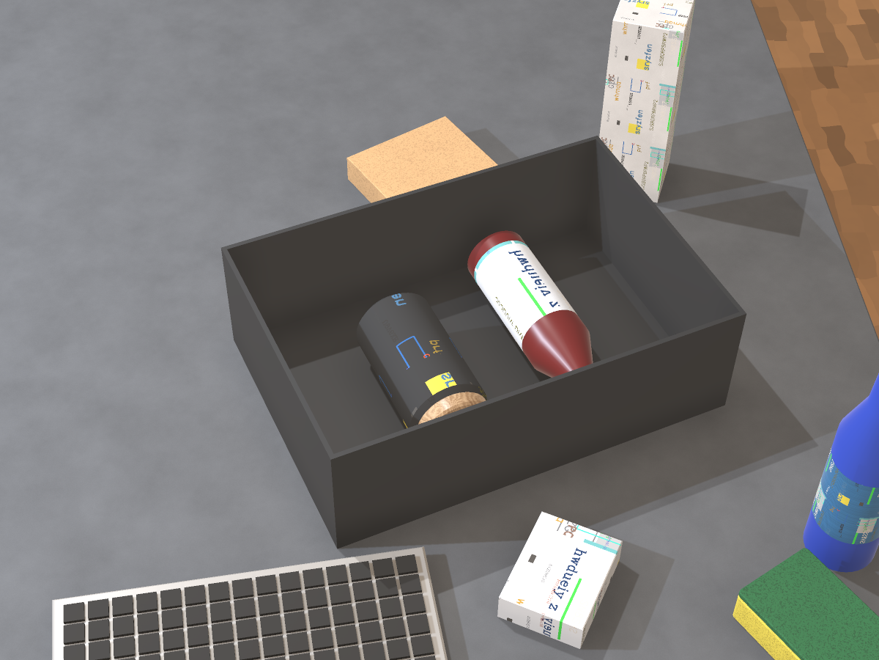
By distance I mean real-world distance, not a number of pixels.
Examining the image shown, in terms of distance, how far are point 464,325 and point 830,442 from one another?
13.88 inches

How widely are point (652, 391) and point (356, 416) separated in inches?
10.41

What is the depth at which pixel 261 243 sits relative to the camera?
1293 millimetres

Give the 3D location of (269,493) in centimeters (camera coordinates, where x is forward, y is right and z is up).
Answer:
(124.6, -14.6, -14.1)

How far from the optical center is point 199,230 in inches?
57.92

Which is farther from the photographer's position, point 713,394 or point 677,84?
point 677,84

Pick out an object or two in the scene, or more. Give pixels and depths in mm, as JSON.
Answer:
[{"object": "box", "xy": [559, 579], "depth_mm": 1154}]

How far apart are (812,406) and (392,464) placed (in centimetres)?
41.1

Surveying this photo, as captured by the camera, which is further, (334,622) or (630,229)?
(630,229)

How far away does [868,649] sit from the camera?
3.628ft

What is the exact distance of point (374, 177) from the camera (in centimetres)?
148.3

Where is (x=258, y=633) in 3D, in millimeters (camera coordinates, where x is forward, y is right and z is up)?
(1136, -142, -237)

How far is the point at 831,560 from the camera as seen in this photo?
1.190 m

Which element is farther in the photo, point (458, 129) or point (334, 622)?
point (458, 129)

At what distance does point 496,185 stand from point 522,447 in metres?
0.279

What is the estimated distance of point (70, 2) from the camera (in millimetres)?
1743

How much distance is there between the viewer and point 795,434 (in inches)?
51.03

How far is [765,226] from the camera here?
1.483 metres
